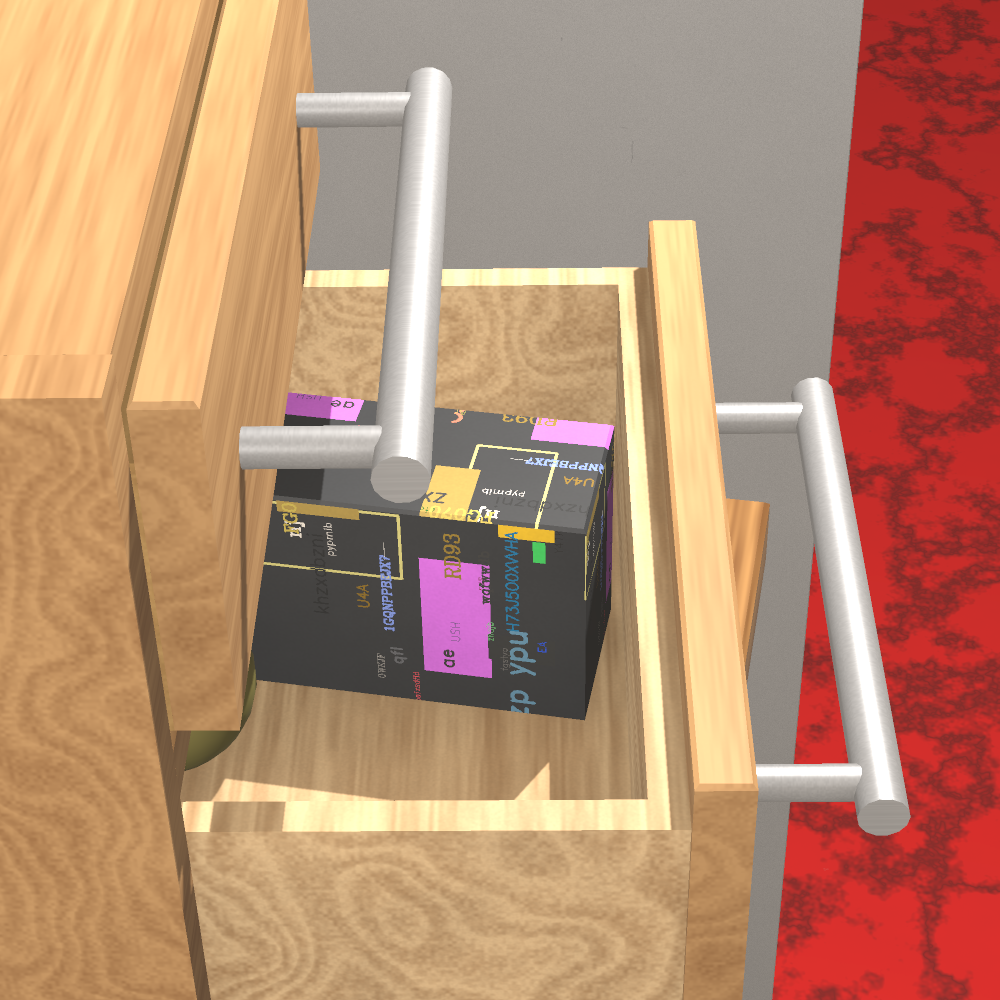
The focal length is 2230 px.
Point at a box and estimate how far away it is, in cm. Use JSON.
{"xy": [445, 566], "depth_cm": 51.3}
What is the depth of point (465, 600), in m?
0.52
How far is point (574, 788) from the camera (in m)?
0.52
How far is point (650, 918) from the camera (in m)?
0.44
